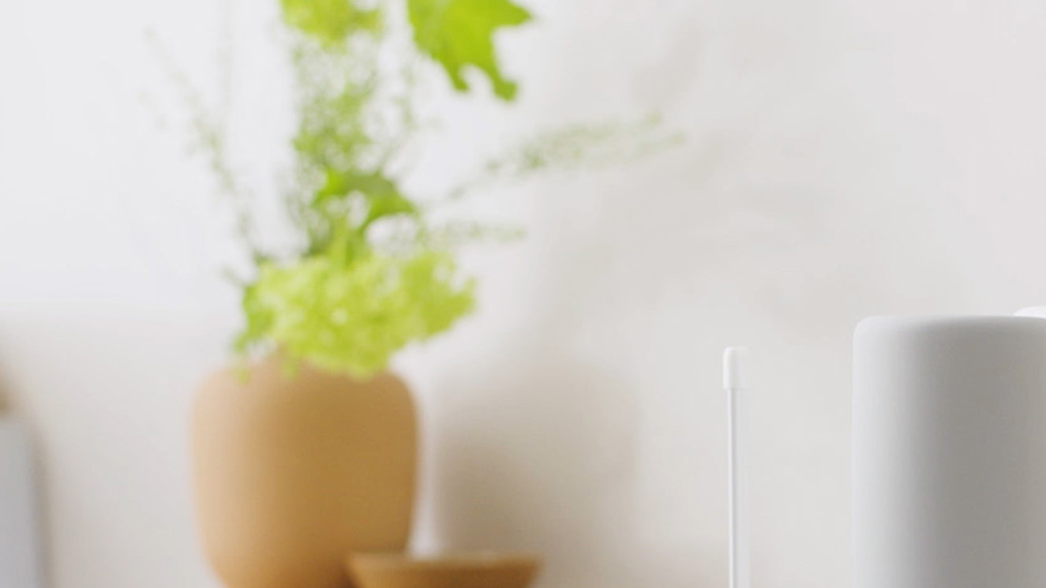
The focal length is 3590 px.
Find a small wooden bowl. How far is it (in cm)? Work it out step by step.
Position in the image: (443, 578)
Endpoints: (350, 578), (534, 578)
Size in the image = 534 - 350 = 184 px
Real size ≈ 8.8 cm
Depth = focal length · real size / size in the image = 3590 · 8.8 / 184 = 171.7 cm
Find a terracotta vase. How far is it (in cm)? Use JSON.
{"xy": [301, 478], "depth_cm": 178.2}
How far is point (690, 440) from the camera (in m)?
1.752
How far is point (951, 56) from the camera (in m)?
1.651
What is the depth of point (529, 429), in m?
1.823
